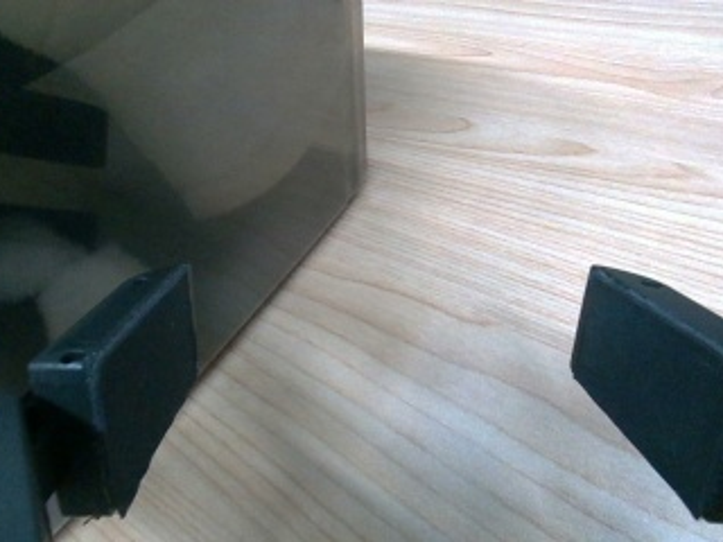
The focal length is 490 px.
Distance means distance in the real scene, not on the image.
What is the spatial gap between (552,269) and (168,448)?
0.423ft

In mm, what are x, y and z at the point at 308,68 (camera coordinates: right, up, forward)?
(-16, 60, 144)

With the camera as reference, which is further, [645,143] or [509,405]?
[645,143]

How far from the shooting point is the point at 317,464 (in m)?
0.13

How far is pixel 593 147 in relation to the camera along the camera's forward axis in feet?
0.65

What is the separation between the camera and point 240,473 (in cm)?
12.9

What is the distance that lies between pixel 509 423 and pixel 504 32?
0.22m

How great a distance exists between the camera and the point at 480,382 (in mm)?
138

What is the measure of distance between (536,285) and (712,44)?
17.1cm

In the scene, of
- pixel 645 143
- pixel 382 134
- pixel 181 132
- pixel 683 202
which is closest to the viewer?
pixel 181 132

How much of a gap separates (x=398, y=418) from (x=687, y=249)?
107 mm

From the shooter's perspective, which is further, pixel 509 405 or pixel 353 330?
pixel 353 330

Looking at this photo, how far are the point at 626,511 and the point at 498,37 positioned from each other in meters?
0.24

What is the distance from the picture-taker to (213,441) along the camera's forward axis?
13.6 centimetres

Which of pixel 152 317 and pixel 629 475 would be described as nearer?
pixel 152 317

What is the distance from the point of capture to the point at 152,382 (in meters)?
0.07

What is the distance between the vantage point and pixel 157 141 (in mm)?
97

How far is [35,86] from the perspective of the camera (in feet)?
0.24

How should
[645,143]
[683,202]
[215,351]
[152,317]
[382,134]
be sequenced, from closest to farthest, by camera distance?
[152,317], [215,351], [683,202], [645,143], [382,134]

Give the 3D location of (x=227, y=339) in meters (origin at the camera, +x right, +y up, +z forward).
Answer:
(-0.042, -0.022, 0.152)

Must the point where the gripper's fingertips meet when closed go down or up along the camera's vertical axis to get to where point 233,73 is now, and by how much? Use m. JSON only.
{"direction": "up", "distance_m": 0.056}

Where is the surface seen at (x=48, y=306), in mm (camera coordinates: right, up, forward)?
(-55, -6, 84)

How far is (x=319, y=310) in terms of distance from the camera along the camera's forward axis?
16.2cm

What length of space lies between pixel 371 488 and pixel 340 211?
10.1 centimetres

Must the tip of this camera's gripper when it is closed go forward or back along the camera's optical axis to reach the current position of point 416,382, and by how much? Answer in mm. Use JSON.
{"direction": "forward", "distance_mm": 28}

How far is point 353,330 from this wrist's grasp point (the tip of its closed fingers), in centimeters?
4.4

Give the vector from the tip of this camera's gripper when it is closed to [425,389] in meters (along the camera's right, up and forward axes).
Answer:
(0.015, -0.027, 0.026)
